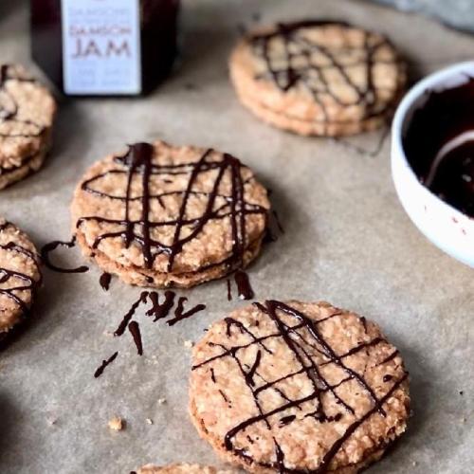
What would you say the width of the round cookie located at [170, 215] is (meters)? Just the number.
0.069
